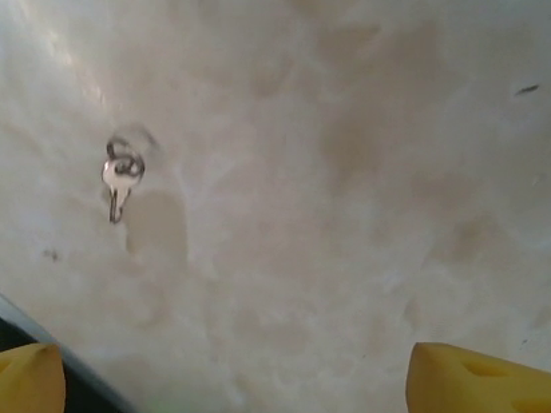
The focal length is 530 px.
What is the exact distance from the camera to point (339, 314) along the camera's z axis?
23.9 centimetres

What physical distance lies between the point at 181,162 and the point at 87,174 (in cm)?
3.4

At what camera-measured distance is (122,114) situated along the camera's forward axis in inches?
6.82

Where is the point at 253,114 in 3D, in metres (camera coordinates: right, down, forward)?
(-0.008, -0.032, 0.179)

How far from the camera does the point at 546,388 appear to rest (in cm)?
7.8

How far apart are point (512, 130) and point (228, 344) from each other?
148 mm

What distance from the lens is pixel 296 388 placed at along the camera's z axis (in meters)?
0.265

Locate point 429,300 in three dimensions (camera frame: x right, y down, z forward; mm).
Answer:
(68, 41, 241)

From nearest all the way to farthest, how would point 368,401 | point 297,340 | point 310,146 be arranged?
point 310,146
point 297,340
point 368,401

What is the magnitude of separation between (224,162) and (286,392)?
0.442 feet

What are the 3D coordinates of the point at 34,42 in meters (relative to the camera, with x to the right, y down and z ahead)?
(-0.075, -0.051, 0.156)

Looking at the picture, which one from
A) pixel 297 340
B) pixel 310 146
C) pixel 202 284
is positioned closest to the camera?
pixel 310 146

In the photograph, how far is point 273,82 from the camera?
6.83 inches

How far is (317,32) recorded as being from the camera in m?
0.166

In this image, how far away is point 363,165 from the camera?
196mm

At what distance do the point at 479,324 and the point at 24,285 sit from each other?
0.663 feet

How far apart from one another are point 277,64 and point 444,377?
11.6cm

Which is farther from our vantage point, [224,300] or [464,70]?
[224,300]

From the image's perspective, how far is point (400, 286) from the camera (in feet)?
0.767

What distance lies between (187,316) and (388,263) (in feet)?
0.290

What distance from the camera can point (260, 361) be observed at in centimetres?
25.2

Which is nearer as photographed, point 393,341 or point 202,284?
point 202,284

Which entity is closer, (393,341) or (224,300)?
(224,300)
